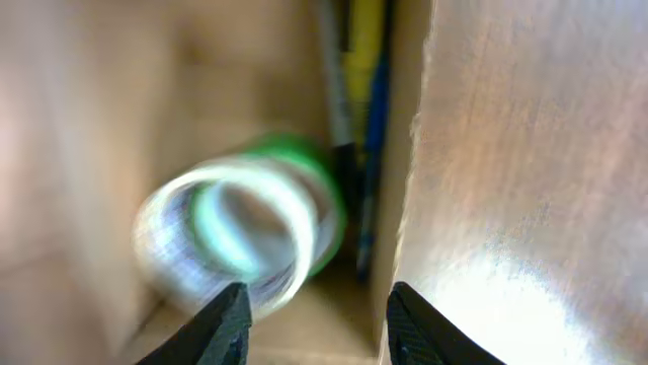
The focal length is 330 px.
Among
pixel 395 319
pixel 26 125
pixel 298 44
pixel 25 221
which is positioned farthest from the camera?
pixel 25 221

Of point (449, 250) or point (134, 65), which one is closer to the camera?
point (134, 65)

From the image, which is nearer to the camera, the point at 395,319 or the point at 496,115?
the point at 395,319

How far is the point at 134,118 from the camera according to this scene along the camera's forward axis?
230mm

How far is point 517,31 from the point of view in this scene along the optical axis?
20.0 cm

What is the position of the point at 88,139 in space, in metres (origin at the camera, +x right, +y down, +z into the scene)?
(-0.173, -0.032, 0.238)

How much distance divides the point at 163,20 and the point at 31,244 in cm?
21.9

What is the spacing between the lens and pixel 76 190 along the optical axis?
25.2cm

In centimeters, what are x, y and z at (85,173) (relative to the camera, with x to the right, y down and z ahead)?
(-18.2, -0.7, 24.7)

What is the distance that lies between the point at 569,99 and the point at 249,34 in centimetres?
21.1

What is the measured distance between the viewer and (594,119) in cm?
21.5

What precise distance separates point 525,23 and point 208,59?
20.0 cm

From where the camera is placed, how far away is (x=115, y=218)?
0.259m

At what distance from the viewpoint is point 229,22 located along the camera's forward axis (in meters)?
0.207

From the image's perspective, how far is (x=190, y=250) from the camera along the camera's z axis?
20.7 cm

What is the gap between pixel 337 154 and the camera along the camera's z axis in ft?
0.748

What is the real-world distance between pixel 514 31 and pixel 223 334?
0.746 ft
